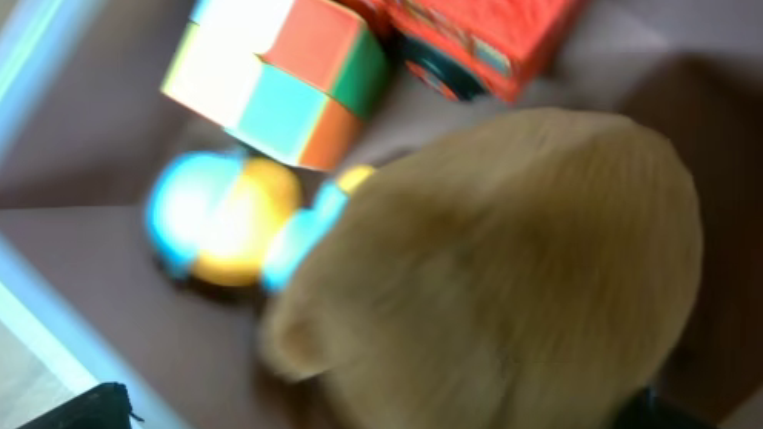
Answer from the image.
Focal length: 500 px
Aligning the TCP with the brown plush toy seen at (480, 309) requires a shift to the right.
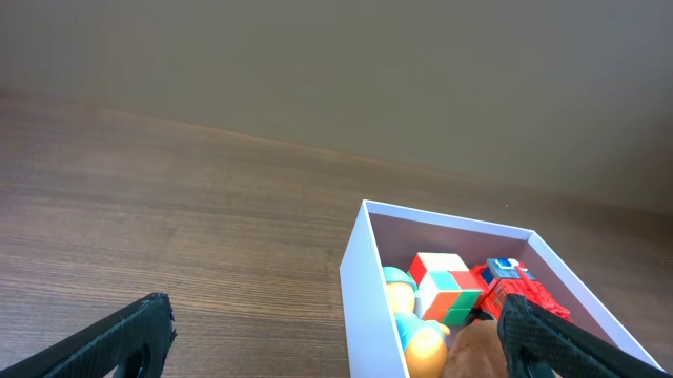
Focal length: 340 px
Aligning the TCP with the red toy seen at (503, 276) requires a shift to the right.
